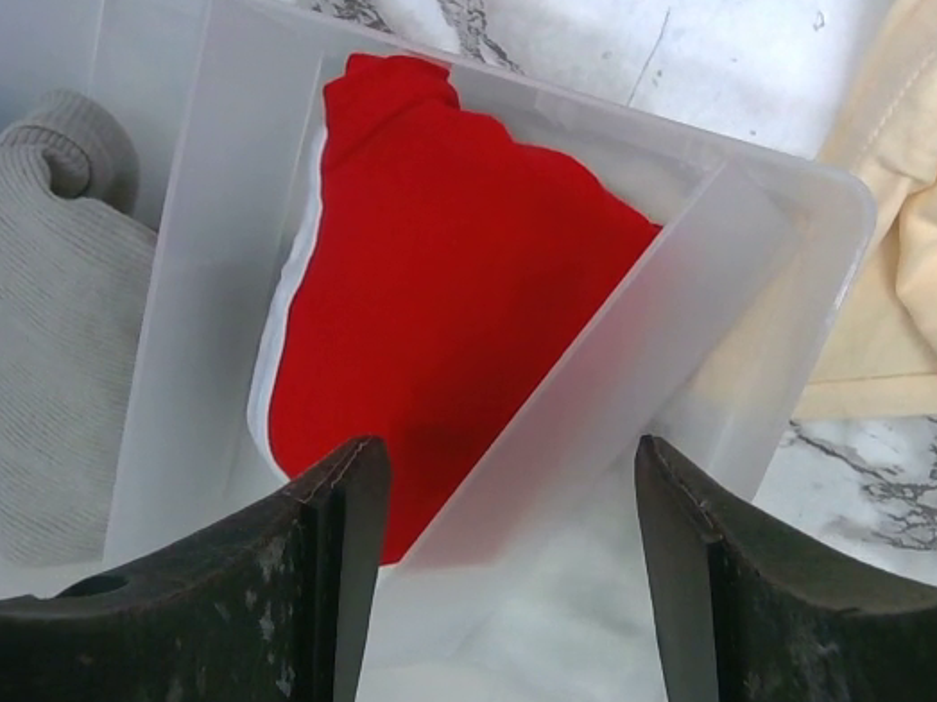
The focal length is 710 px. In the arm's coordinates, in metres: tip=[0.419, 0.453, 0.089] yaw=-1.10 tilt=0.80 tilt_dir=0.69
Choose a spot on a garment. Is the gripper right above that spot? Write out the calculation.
Garment: pixel (472, 248)
Spot straight below the gripper: (569, 406)
Offset right in the image ≈ -0.009 m
Offset up in the image ≈ 0.044 m
Image right, in the arm's axes = (cos(yaw), sin(yaw)) = (cos(-1.10), sin(-1.10)) = (0.454, -0.891)
Image up, in the arm's axes = (-sin(yaw), cos(yaw)) = (0.891, 0.454)
Move = offset right × image right + offset up × image up = -0.009 × (0.454, -0.891) + 0.044 × (0.891, 0.454) = (0.035, 0.028) m
Target = tip + move = (0.419, 0.453) + (0.035, 0.028) = (0.454, 0.481) m
Distance to move = √(0.035² + 0.028²) = 0.045 m
Lined up (within 0.02 m)? 0.045 ≥ 0.02, so no
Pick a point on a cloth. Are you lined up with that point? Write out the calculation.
Cloth: pixel (54, 256)
Spot straight below the gripper: (569, 406)
Offset right in the image ≈ -0.122 m
Offset up in the image ≈ 0.046 m
Image right, in the arm's axes = (cos(yaw), sin(yaw)) = (cos(-1.10), sin(-1.10)) = (0.454, -0.891)
Image up, in the arm's axes = (-sin(yaw), cos(yaw)) = (0.891, 0.454)
Move = offset right × image right + offset up × image up = -0.122 × (0.454, -0.891) + 0.046 × (0.891, 0.454) = (-0.014, 0.130) m
Target = tip + move = (0.419, 0.453) + (-0.014, 0.130) = (0.405, 0.583) m
Distance to move = √((-0.014)² + 0.130²) = 0.131 m
Lined up (within 0.02 m)? 0.131 ≥ 0.02, so no
